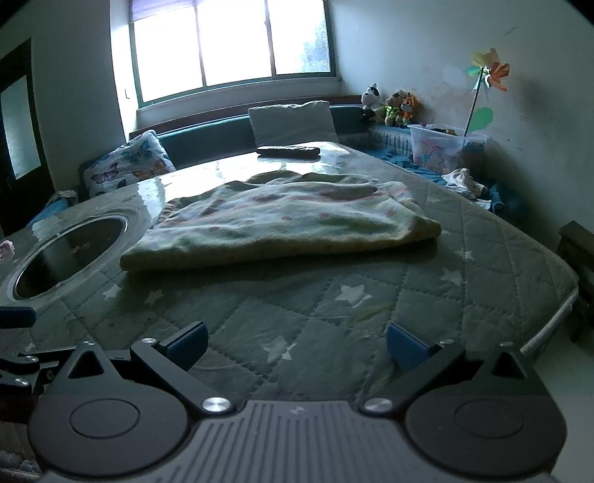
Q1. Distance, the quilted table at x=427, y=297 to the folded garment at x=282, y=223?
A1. The folded garment at x=282, y=223 lies at a distance from the quilted table at x=427, y=297 of about 14.5 centimetres.

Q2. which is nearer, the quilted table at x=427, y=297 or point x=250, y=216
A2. Comparing the quilted table at x=427, y=297 with point x=250, y=216, the nearer to the camera is the quilted table at x=427, y=297.

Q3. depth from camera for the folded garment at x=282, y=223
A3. Seen from the camera, the folded garment at x=282, y=223 lies at a depth of 25.9 centimetres.

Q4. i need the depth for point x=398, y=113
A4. Along the camera's viewing axis, point x=398, y=113 is 176.1 centimetres out.

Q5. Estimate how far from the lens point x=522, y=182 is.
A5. The z-distance from the camera to point x=522, y=182 is 103.0 centimetres.

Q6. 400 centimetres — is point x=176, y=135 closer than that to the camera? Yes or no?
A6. Yes

